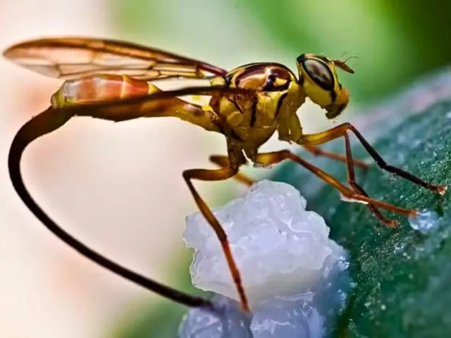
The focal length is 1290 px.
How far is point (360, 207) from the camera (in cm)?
5.3
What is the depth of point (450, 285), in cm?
4.0
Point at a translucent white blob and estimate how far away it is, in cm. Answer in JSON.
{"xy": [268, 269], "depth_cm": 4.9}
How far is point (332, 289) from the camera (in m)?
0.048
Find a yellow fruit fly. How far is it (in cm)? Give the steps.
Pixel: (225, 112)
Endpoints: (4, 54), (445, 186)
Size in pixels = √((445 − 4)² + (186 − 54)²) = 460 px
Real size ≈ 2.0 cm
Distance from the camera = focal length × real size ÷ size in pixels = 1290 × 2.0 ÷ 460 = 5.6 cm
